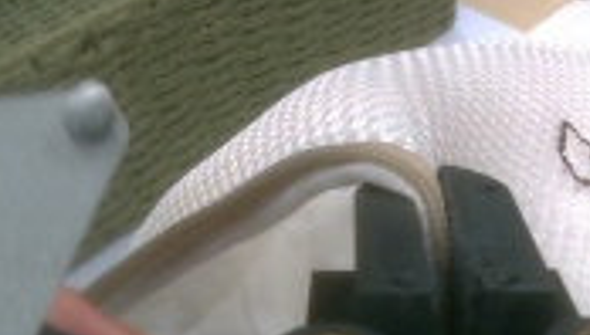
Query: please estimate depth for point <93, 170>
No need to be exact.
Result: ~8 centimetres
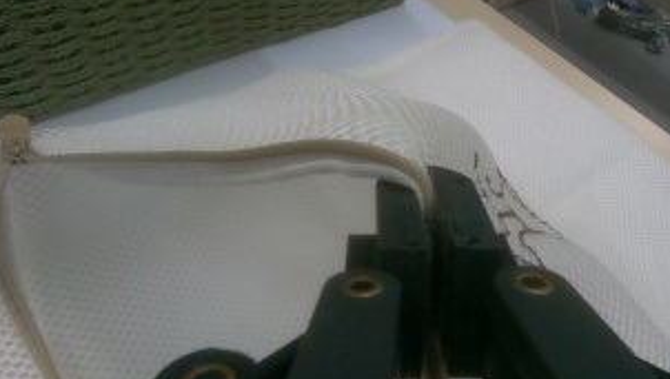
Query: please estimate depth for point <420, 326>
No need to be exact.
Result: ~8 centimetres
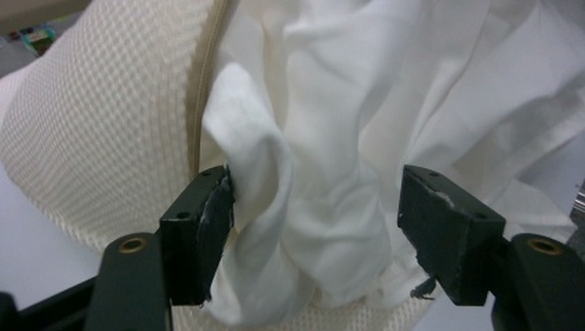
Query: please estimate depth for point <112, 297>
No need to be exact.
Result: ~5 centimetres
